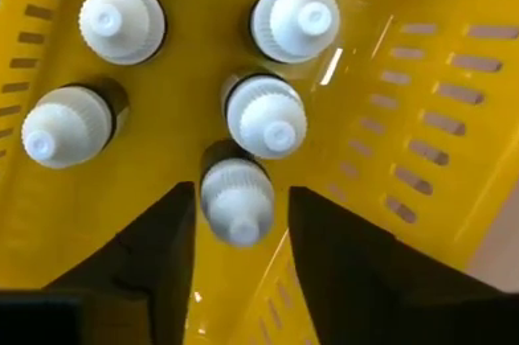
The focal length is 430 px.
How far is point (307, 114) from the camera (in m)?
0.131
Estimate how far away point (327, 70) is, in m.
0.128
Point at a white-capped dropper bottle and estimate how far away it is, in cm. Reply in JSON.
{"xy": [295, 19], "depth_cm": 8.5}
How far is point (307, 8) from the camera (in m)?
0.084
